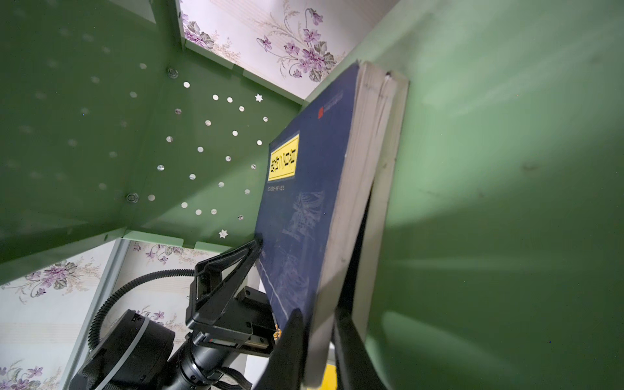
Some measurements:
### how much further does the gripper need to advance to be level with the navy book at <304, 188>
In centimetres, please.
Around 5.2 cm.

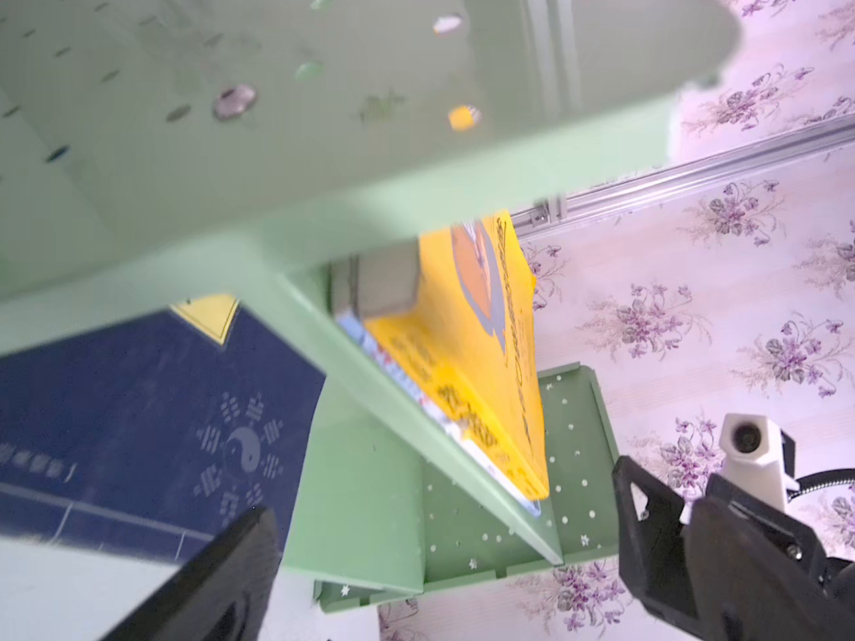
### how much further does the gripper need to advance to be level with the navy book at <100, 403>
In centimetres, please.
Around 6.6 cm.

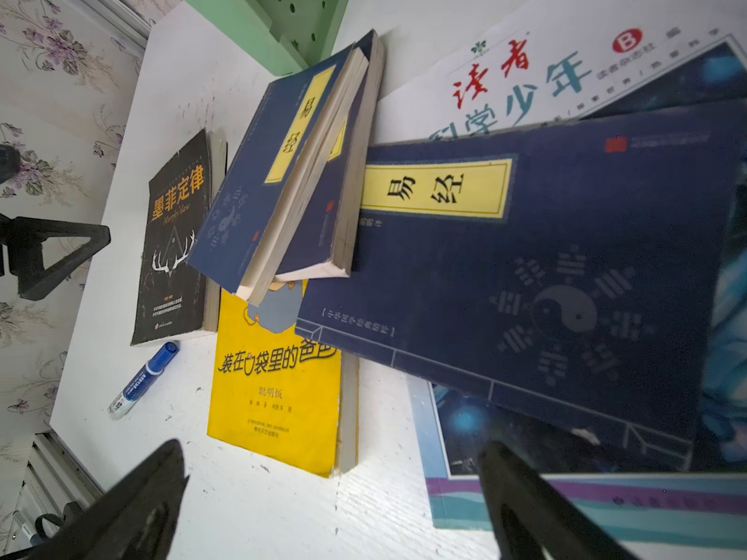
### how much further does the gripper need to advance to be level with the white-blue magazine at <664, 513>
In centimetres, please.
Around 0.7 cm.

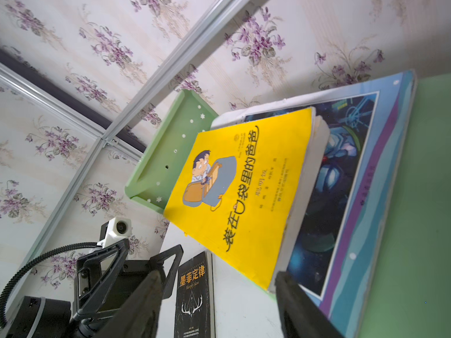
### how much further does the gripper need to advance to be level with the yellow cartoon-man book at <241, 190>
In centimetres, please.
Around 11.5 cm.

